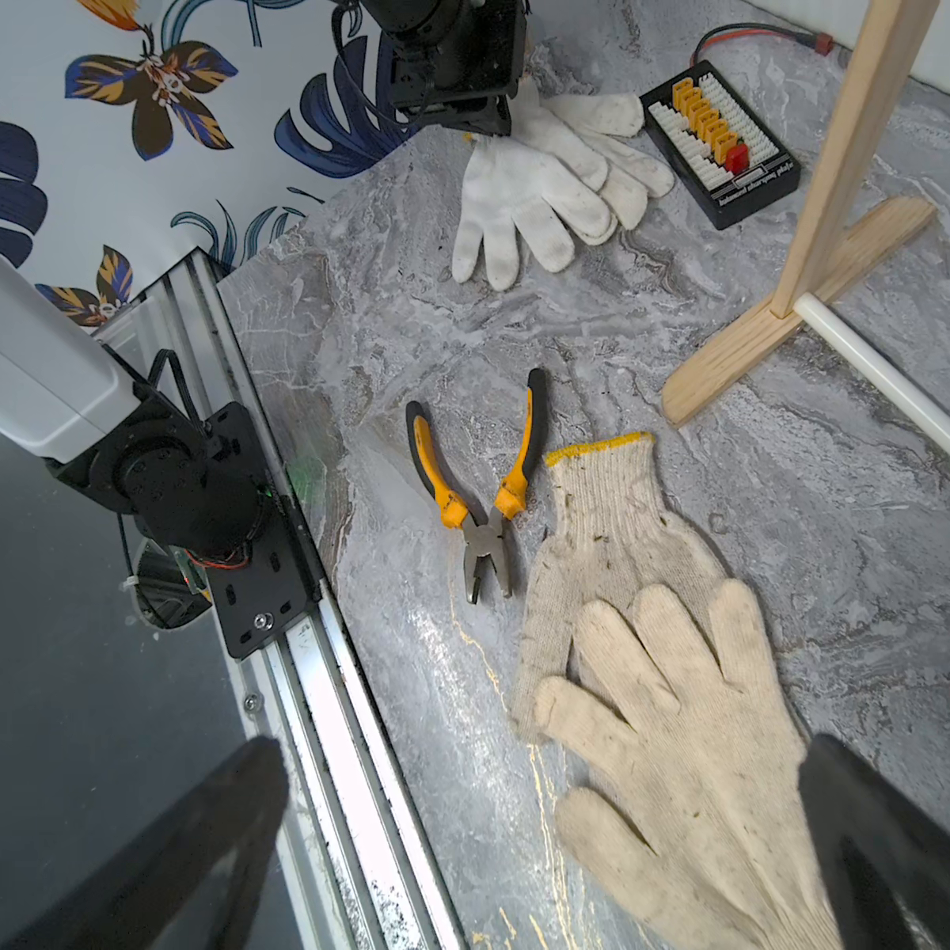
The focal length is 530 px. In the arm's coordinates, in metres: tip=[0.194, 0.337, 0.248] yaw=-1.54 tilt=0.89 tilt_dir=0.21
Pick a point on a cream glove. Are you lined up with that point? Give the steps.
Cream glove: pixel (704, 862)
Going straight down, the gripper lands at: (635, 728)
Error right in the image: about 0.031 m
Error up in the image: about -0.059 m
Image right, in the arm's axes = (cos(yaw), sin(yaw)) = (cos(-1.54), sin(-1.54)) = (0.031, -1.000)
Image up, in the arm's axes = (-sin(yaw), cos(yaw)) = (1.000, 0.031)
Move = error right * image right + error up * image up = 0.031 * (0.031, -1.000) + (-0.059) * (1.000, 0.031) = (-0.058, -0.033) m
Target = tip + move = (0.194, 0.337) + (-0.058, -0.033) = (0.136, 0.304) m
Length of the move = sqrt((-0.058)^2 + (-0.033)^2) = 0.067 m
Lined up (within 0.02 m)? 0.067 >= 0.02, so no
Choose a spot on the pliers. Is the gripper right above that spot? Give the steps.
Pliers: pixel (482, 536)
Going straight down, the gripper lands at: (635, 728)
Error right in the image: about -0.096 m
Error up in the image: about 0.109 m
Image right, in the arm's axes = (cos(yaw), sin(yaw)) = (cos(-1.54), sin(-1.54)) = (0.031, -1.000)
Image up, in the arm's axes = (-sin(yaw), cos(yaw)) = (1.000, 0.031)
Move = error right * image right + error up * image up = -0.096 * (0.031, -1.000) + 0.109 * (1.000, 0.031) = (0.106, 0.099) m
Target = tip + move = (0.194, 0.337) + (0.106, 0.099) = (0.300, 0.436) m
Length of the move = sqrt(0.106^2 + 0.099^2) = 0.145 m
Lined up (within 0.02 m)? 0.145 >= 0.02, so no
